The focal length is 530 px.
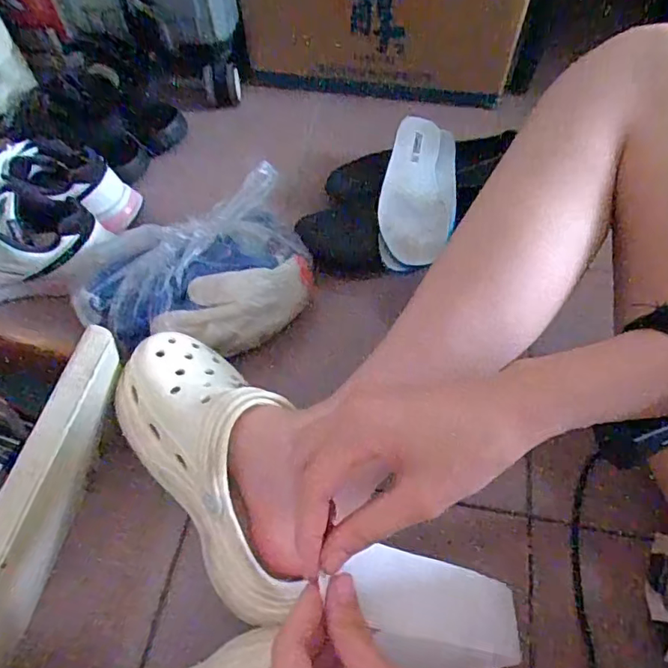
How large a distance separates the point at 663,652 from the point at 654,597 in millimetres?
35

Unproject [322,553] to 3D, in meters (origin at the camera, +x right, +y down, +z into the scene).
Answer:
(-0.006, 0.111, 0.264)

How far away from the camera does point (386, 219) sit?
582 millimetres

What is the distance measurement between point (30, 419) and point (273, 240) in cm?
27.8

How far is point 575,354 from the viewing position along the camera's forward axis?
0.284 meters

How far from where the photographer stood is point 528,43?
0.696 metres

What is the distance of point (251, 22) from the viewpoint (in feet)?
2.477

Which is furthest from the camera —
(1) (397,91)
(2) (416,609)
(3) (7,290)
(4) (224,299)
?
(1) (397,91)

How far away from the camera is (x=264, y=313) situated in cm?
52.2

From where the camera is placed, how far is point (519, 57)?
0.719m

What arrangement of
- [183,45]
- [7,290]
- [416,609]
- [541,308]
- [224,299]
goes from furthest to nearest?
1. [183,45]
2. [7,290]
3. [224,299]
4. [541,308]
5. [416,609]

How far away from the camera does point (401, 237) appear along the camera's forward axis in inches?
22.65

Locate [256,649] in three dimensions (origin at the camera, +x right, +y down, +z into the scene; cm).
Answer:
(-5.4, 21.9, 36.5)

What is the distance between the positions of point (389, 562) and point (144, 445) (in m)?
0.241

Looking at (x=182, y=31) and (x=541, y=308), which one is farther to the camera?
(x=182, y=31)

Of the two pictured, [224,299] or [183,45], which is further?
[183,45]

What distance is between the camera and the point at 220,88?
0.787 meters

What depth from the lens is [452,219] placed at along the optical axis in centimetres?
58.3

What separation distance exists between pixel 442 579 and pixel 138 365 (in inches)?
11.44

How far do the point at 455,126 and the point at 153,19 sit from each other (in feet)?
1.593

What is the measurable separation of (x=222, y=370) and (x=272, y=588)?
0.189 meters

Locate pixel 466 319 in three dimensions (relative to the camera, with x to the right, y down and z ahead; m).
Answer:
(0.103, -0.011, 0.411)

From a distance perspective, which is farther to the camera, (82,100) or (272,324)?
(82,100)
